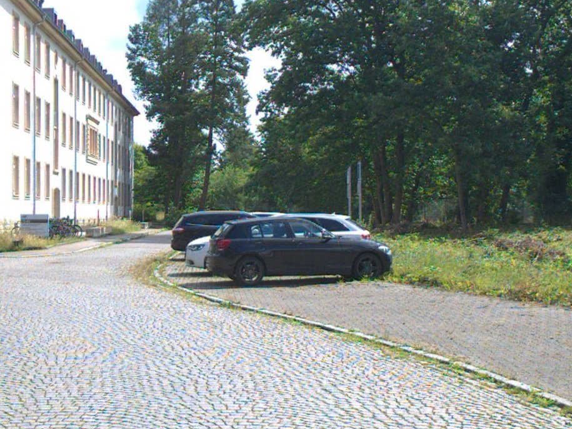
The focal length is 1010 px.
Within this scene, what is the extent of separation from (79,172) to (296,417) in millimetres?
67046

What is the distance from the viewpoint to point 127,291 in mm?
19502

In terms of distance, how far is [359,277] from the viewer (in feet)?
76.7

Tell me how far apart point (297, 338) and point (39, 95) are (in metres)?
47.6

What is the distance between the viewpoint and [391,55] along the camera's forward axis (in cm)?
7174

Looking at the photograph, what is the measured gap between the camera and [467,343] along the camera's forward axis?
42.2 ft

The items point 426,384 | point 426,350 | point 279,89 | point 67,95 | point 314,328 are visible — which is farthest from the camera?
point 279,89

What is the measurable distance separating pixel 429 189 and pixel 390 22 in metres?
14.7

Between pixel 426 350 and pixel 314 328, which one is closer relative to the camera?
pixel 426 350

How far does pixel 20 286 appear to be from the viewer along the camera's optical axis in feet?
67.8

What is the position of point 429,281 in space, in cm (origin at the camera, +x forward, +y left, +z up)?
(2213, -307, -137)

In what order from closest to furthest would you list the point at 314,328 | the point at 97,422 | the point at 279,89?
the point at 97,422
the point at 314,328
the point at 279,89

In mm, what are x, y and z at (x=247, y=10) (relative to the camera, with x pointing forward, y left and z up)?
(72414, 2754, 13918)

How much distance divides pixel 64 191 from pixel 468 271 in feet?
160

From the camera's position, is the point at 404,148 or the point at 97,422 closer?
the point at 97,422

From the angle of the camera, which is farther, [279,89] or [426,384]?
[279,89]

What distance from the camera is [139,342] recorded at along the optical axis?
39.4ft

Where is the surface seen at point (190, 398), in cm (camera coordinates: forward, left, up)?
(840, 80, -146)

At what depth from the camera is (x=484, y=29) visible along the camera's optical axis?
212 feet

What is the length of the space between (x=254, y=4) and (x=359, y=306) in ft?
185

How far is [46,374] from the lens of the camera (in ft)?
31.2

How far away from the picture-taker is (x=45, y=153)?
5953 centimetres

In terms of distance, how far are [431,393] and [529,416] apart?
1.06m
